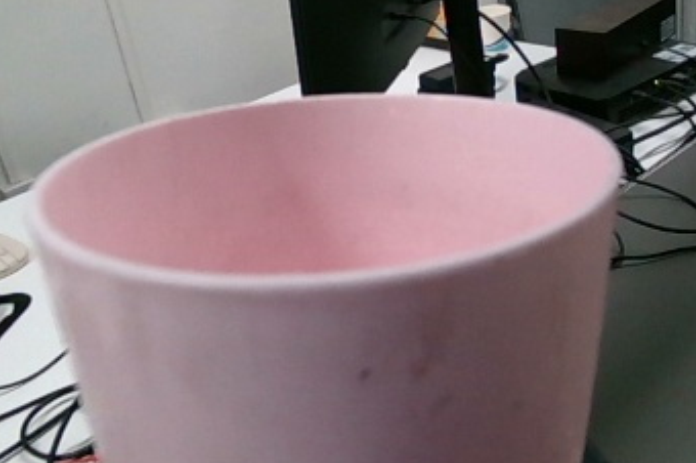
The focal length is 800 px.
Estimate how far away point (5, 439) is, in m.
0.67
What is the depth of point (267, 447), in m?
0.09
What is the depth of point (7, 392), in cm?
72.7
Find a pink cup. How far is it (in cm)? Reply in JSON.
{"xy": [332, 298], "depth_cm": 8.4}
